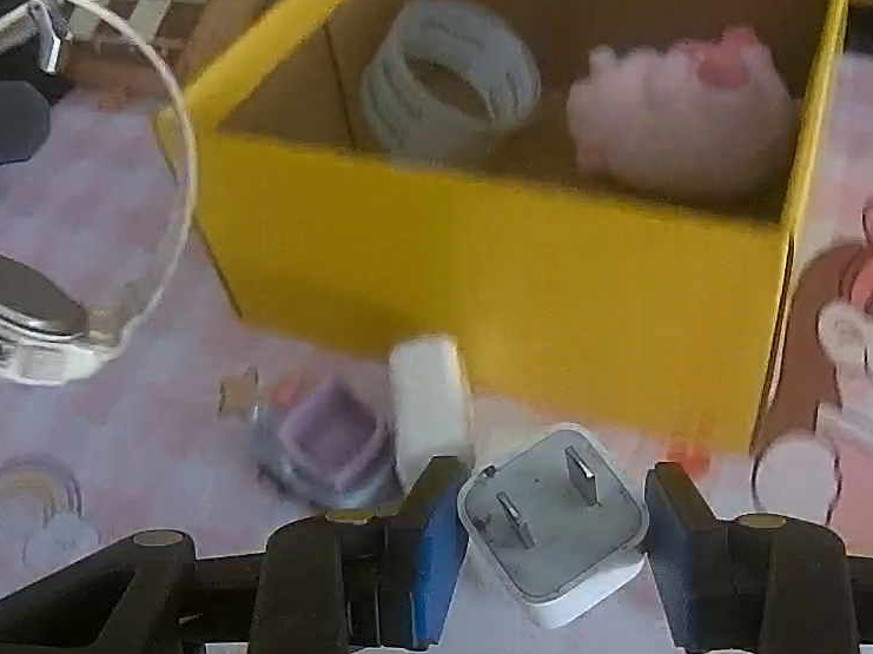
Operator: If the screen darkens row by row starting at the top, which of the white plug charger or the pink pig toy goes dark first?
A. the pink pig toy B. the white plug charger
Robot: A
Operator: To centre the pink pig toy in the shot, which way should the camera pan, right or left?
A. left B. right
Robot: B
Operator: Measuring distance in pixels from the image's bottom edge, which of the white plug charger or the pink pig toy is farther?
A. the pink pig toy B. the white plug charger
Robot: A
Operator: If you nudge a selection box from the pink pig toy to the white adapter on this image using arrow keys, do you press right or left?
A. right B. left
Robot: B
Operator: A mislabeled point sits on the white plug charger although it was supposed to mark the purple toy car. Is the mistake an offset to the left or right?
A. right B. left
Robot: A
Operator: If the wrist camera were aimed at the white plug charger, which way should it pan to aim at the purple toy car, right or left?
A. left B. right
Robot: A
